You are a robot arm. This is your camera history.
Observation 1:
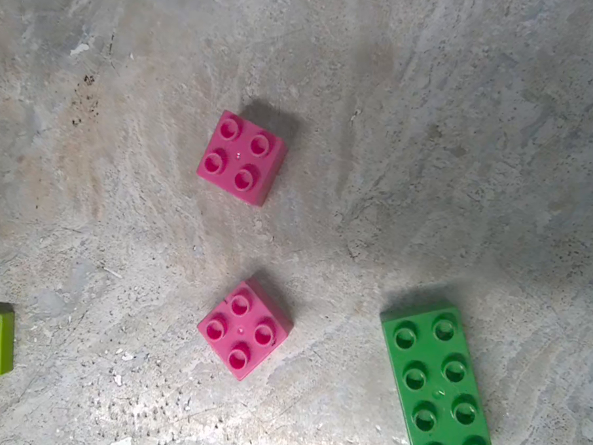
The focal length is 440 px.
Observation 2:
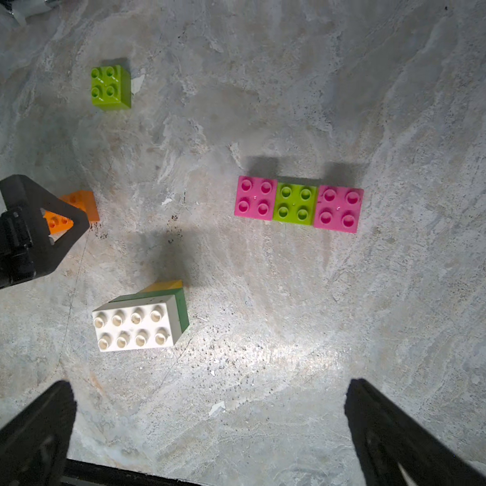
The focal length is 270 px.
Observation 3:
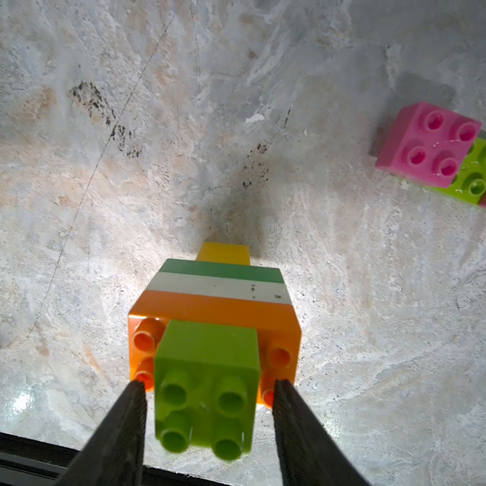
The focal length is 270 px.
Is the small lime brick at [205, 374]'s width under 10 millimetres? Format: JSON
{"value": false}

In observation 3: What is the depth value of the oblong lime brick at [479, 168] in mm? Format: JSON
{"value_mm": 157}

